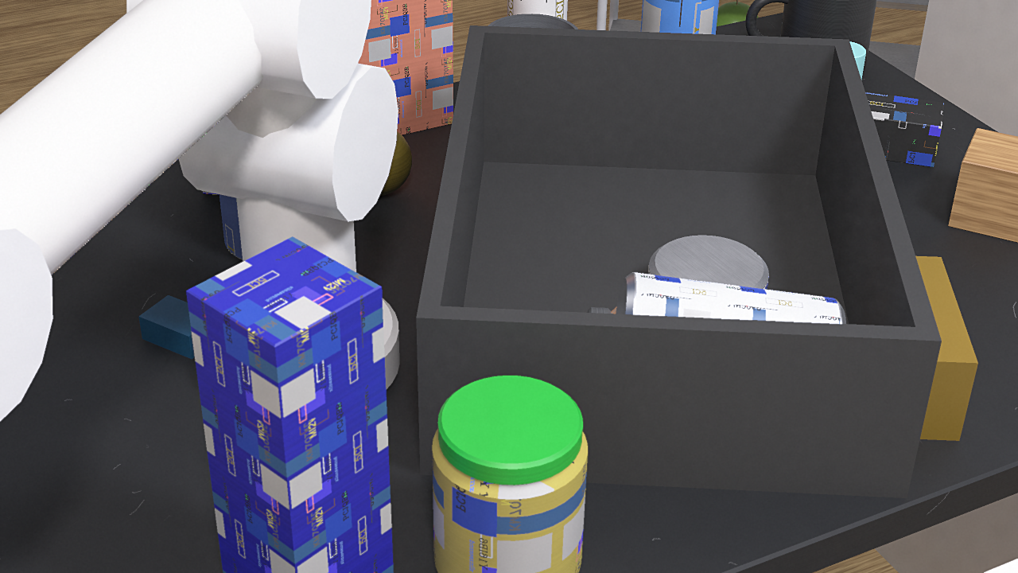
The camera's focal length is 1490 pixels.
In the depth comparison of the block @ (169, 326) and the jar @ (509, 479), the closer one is the jar.
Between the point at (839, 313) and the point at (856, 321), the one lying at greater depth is the point at (856, 321).
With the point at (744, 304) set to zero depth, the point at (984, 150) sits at 26.4 cm.
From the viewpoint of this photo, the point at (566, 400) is 81.9 cm away.
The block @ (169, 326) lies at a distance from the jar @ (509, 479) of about 34.3 cm.
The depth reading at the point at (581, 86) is 120.1 cm.
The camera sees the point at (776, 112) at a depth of 120.5 cm.
